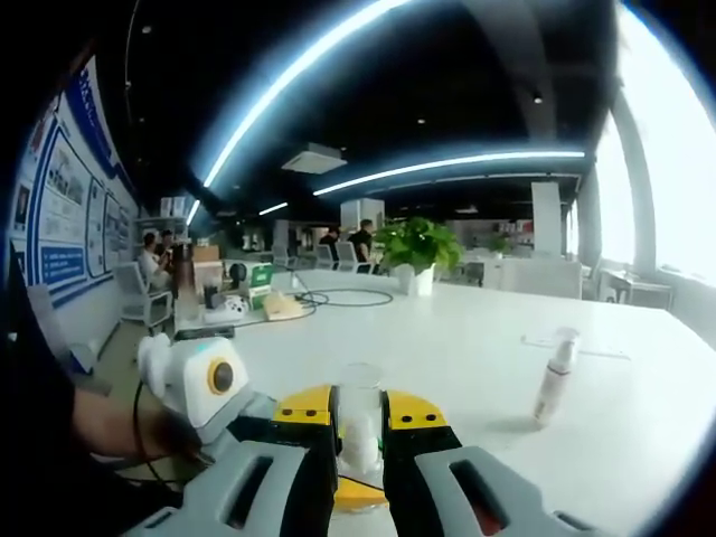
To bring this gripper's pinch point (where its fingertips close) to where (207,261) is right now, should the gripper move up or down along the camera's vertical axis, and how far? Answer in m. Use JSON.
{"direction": "up", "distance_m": 0.115}

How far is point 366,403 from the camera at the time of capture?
10.5cm

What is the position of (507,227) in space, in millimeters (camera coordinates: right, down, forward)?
(2904, -988, 4263)

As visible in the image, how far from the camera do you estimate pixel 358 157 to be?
3580 mm

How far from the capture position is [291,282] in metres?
1.12

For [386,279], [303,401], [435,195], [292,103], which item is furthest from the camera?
[435,195]

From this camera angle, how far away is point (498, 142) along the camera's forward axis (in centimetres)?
272.9

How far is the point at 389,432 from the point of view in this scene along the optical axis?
7.2 cm

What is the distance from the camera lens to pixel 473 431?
0.21 metres

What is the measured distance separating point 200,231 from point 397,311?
5.49m

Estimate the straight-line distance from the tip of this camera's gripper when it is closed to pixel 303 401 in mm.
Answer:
59

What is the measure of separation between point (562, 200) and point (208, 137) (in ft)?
21.74

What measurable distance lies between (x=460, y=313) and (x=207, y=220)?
18.596 ft

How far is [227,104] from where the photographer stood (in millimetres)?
1851

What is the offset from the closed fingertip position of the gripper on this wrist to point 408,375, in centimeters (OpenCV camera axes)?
(5.6, 11.0, 23.3)

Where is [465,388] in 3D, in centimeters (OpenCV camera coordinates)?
(14.8, 17.2, 30.7)

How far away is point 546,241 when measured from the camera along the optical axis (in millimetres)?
3587

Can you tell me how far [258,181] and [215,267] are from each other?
13.456ft

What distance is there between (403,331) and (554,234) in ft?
15.25

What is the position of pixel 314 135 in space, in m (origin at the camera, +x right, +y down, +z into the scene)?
(-0.763, -2.003, 2.927)

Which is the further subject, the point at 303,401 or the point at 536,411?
the point at 536,411

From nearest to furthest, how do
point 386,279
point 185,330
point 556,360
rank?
1. point 556,360
2. point 185,330
3. point 386,279

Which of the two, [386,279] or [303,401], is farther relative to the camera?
[386,279]

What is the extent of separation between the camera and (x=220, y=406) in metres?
0.12

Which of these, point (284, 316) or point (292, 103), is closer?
point (284, 316)

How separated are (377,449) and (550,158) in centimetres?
464.6

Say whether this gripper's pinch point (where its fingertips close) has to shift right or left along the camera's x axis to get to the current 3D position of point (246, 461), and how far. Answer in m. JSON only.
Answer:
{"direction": "left", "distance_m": 0.045}
